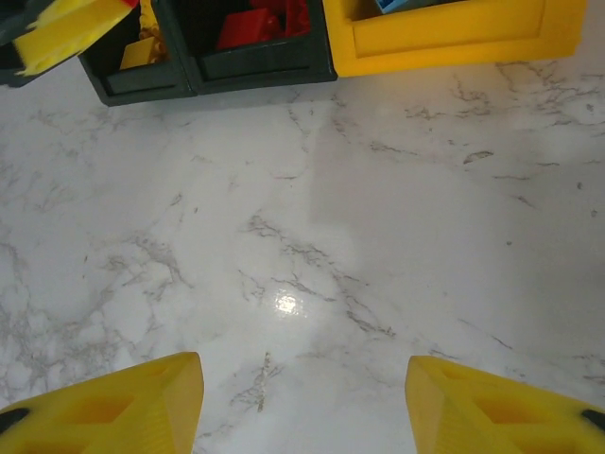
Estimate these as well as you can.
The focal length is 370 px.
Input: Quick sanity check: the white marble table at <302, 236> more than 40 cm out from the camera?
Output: nope
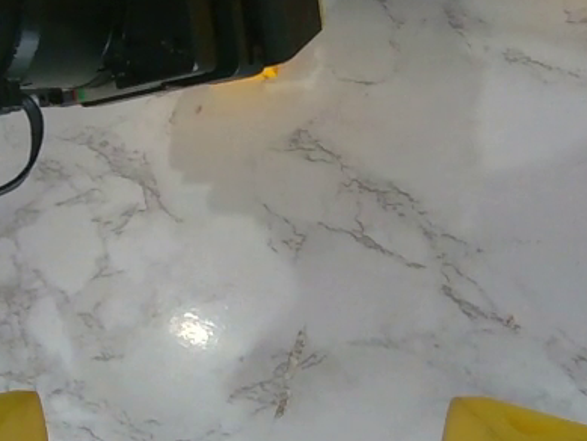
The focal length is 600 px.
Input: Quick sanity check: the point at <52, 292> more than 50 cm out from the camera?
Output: nope
